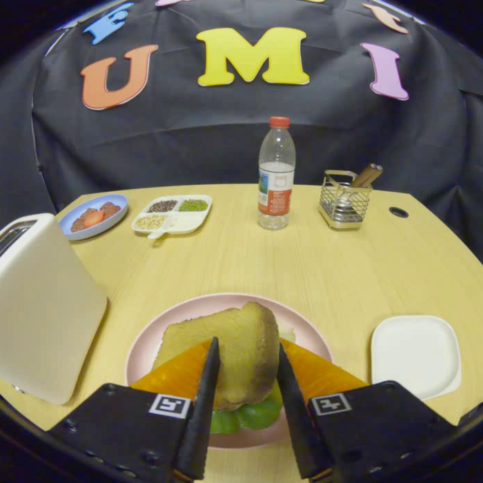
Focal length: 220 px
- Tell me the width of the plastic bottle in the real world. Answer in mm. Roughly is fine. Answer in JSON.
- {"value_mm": 59}
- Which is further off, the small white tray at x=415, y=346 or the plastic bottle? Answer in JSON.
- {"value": "plastic bottle"}
